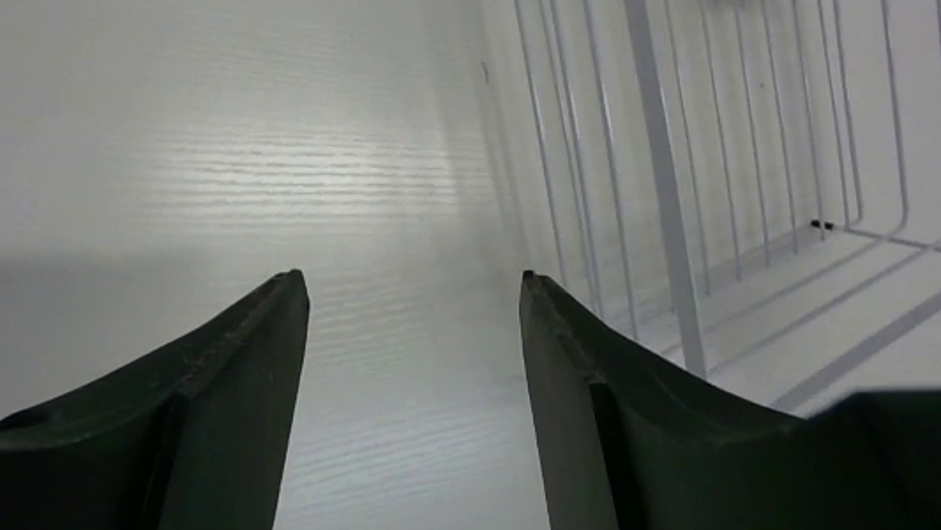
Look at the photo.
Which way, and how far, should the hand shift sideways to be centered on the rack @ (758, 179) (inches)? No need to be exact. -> Right by 9 in.
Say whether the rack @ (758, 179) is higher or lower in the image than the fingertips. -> Higher.
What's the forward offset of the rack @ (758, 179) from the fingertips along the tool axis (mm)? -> 223 mm.
